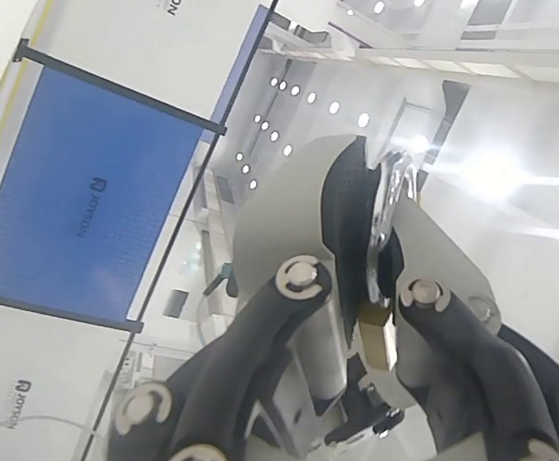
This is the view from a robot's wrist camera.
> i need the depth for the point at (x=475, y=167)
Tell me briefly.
Estimated at 6.3 m.
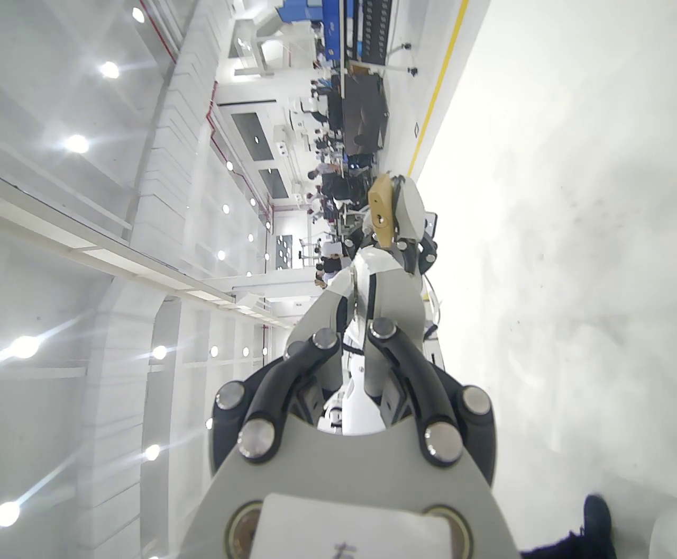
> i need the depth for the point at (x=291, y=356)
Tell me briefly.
Estimated at 0.1 m.
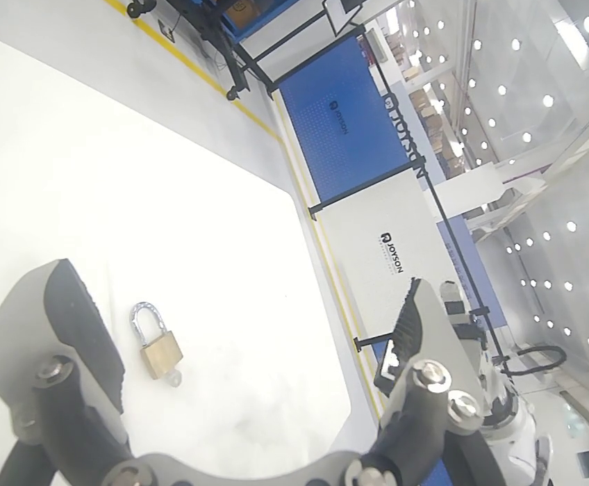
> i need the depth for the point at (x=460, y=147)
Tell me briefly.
Estimated at 7.1 m.
